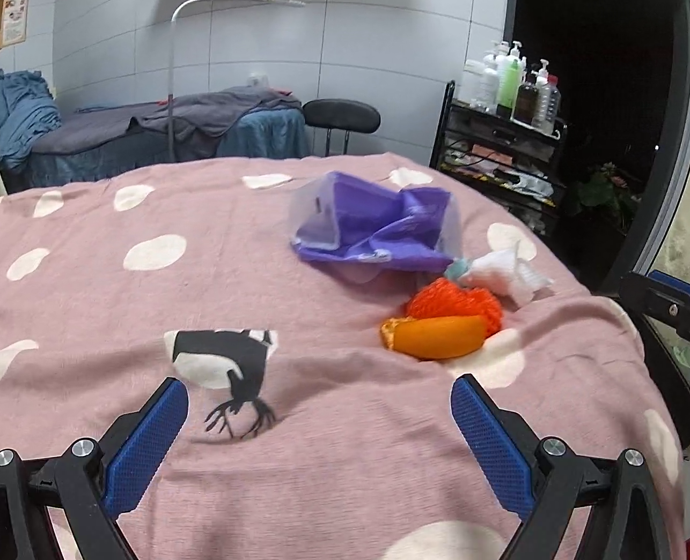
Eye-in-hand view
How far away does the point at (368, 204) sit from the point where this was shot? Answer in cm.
Approx. 28.2 centimetres.
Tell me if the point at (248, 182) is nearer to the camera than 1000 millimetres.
Yes.
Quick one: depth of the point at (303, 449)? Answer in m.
Approx. 0.148 metres.
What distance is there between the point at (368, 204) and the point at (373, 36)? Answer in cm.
Approx. 123.6 centimetres.
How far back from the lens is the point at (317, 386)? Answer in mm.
Approx. 177 millimetres.
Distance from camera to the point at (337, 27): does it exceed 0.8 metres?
Yes.
